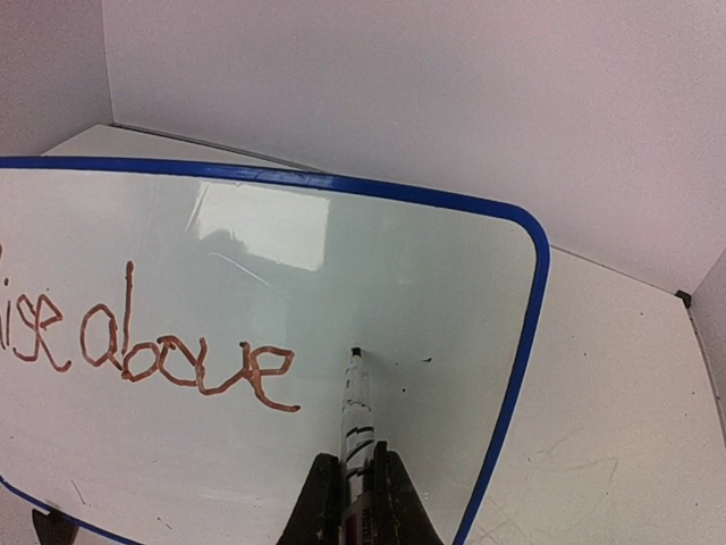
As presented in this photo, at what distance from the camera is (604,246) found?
499 mm

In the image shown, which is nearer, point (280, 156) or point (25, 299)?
point (25, 299)

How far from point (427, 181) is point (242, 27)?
0.373 meters

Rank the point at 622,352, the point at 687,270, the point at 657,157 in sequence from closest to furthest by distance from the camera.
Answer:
the point at 622,352
the point at 657,157
the point at 687,270

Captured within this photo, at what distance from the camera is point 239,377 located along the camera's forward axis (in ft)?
0.481

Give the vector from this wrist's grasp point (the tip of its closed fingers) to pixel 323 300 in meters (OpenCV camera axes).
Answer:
(-0.013, -0.041, 0.047)

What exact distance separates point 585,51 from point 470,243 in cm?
41.5

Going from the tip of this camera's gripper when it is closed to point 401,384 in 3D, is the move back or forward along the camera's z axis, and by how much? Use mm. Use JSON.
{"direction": "forward", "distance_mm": 52}

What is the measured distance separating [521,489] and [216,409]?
0.230m

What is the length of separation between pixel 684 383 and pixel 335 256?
0.452m

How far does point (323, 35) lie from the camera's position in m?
0.475

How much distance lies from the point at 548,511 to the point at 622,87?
46.6cm

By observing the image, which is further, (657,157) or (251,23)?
(251,23)

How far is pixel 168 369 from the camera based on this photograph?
0.481ft

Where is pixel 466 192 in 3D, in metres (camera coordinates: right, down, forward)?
(0.161, -0.117, 0.541)

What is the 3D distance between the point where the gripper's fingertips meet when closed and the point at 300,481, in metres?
0.077

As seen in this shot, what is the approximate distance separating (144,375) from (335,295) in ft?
0.296

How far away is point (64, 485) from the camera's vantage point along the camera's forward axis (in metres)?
0.160

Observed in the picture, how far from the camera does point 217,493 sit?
0.157 metres

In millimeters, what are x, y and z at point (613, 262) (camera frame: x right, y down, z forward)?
(392, -16, 506)

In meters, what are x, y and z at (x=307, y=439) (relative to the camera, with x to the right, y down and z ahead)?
(-0.019, 0.069, 0.151)

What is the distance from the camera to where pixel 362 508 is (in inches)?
2.85

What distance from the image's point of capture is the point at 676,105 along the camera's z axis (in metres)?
0.342

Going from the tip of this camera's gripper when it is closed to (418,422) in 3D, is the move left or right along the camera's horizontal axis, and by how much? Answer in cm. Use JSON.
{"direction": "right", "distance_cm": 2.3}

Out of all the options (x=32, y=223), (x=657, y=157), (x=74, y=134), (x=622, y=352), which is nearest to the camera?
(x=32, y=223)

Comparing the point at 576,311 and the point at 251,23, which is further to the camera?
the point at 251,23

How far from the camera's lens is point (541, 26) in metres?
0.367
